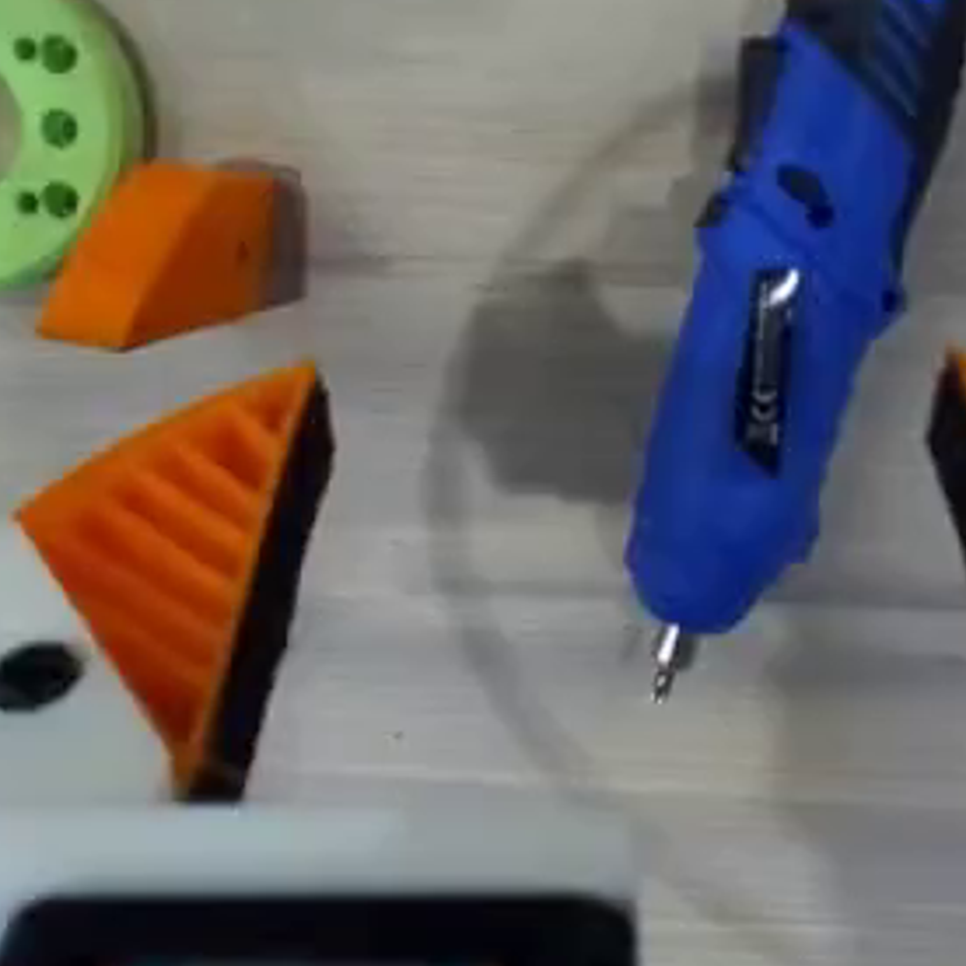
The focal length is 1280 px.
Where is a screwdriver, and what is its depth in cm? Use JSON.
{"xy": [799, 250], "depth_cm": 31.0}
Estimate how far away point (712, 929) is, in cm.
37.3
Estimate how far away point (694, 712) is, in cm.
36.6
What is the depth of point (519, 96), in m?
0.350
